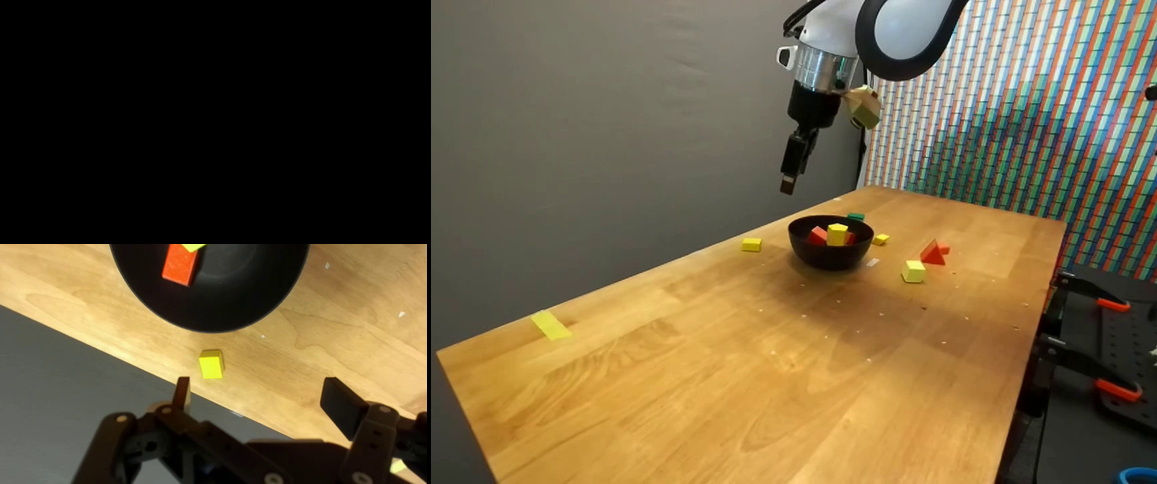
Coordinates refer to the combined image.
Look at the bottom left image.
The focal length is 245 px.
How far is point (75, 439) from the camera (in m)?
0.52
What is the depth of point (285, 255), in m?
0.22
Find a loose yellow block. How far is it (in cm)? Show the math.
Pixel: (211, 368)
Edges: (210, 350), (211, 378)
Size in pixels = sqrt((211 - 210)^2 + (378 - 350)^2) = 28 px
True size: about 4.1 cm
Depth = focal length * true size / size in pixels = 245 * 4.1 / 28 = 35.9 cm
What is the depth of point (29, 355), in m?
0.41
